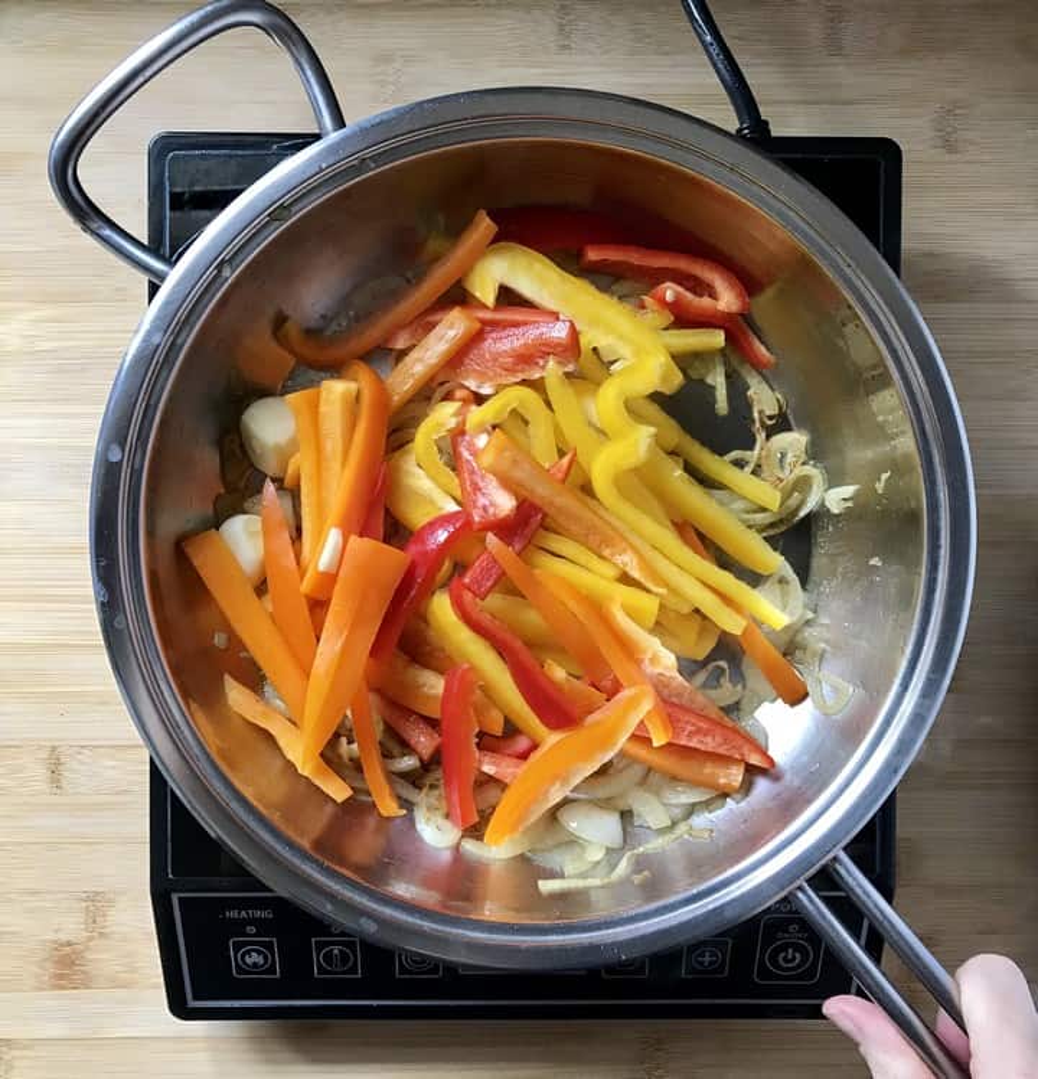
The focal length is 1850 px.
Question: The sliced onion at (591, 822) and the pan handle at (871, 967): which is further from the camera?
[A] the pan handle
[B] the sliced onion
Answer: B

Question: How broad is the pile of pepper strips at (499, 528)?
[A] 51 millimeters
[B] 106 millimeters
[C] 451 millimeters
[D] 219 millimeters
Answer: D

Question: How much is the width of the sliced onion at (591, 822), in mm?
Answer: 13 millimeters.

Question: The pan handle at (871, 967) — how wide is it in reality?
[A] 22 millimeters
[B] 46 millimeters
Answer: A

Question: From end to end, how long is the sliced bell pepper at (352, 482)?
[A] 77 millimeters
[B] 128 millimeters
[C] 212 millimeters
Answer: A

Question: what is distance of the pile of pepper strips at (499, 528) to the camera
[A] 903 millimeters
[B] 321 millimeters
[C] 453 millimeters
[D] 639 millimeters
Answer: D

